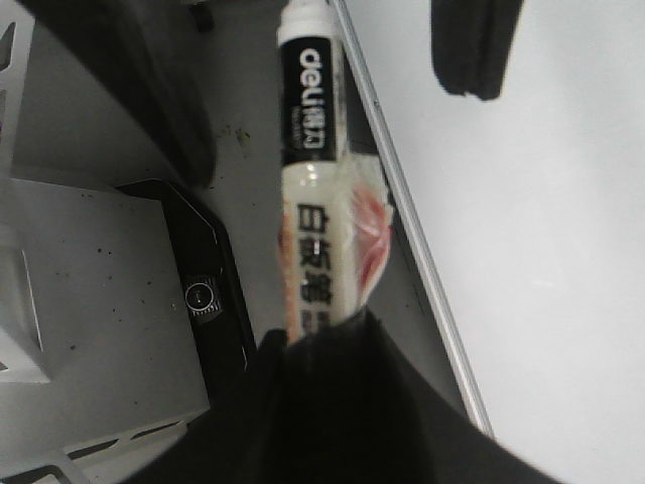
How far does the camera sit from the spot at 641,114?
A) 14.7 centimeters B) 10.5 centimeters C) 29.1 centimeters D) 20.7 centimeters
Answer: C) 29.1 centimeters
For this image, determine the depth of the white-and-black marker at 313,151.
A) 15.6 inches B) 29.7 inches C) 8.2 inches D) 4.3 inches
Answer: D) 4.3 inches
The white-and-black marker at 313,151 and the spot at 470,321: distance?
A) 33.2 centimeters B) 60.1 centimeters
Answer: A) 33.2 centimeters
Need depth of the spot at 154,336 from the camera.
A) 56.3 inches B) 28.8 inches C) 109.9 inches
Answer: B) 28.8 inches
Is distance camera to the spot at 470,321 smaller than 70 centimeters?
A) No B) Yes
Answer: B) Yes
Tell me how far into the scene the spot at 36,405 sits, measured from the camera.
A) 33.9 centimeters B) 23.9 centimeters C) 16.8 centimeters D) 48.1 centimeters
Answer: D) 48.1 centimeters
